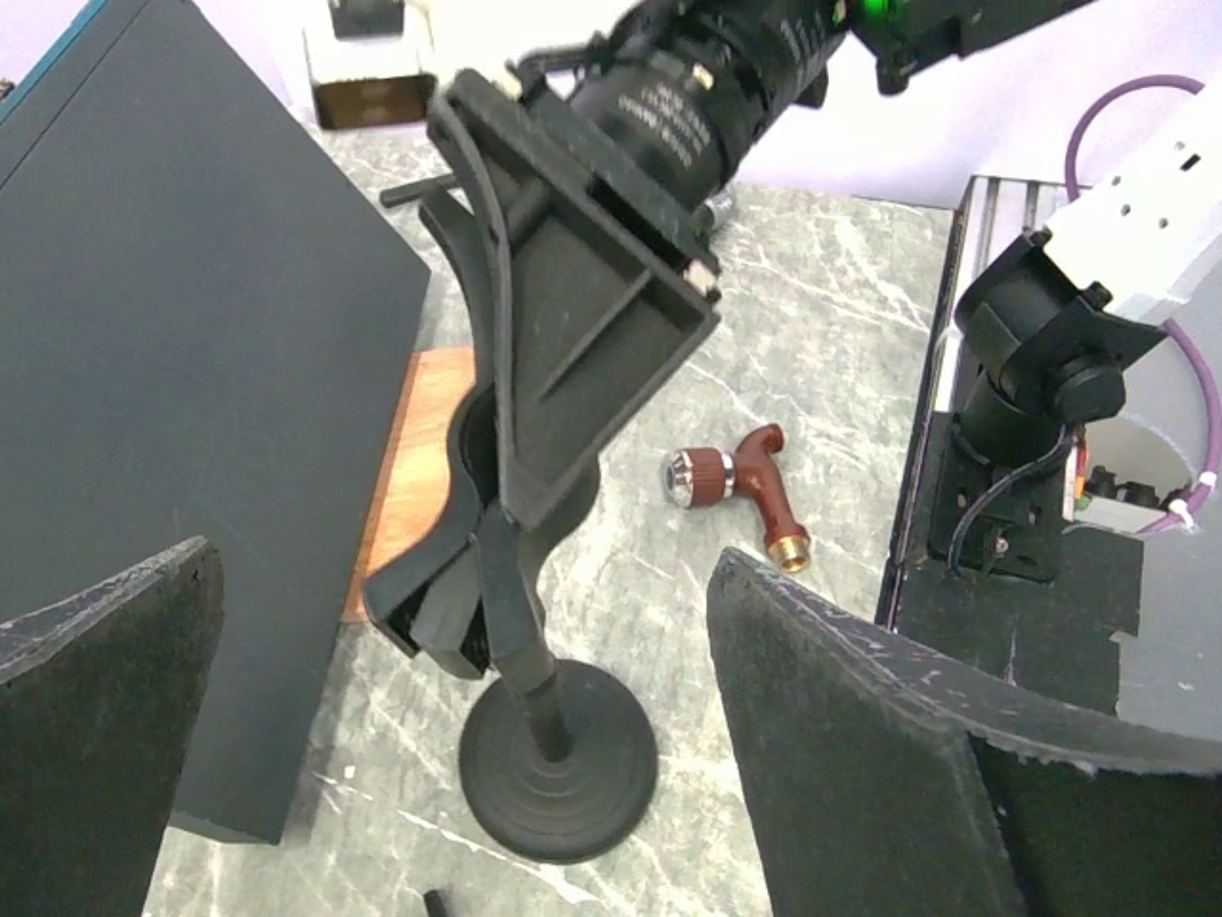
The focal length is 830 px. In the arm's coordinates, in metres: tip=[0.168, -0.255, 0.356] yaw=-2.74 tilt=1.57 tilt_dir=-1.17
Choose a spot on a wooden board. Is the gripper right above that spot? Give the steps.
Wooden board: pixel (413, 488)
Spot straight below the gripper: below the picture
Gap right in the picture ≈ -0.100 m
Gap up in the picture ≈ 0.265 m
Picture right, in the arm's axes = (cos(yaw), sin(yaw)) = (cos(-2.74), sin(-2.74)) = (-0.920, -0.391)
Picture up, in the arm's axes = (-sin(yaw), cos(yaw)) = (0.391, -0.920)
Move = gap right × picture right + gap up × picture up = -0.100 × (-0.920, -0.391) + 0.265 × (0.391, -0.920) = (0.196, -0.205) m
New position = tip + move = (0.168, -0.255) + (0.196, -0.205) = (0.364, -0.460) m
Distance to move = √(0.196² + (-0.205)²) = 0.284 m
Lined up (within 0.02 m)? 0.284 ≥ 0.02, so no
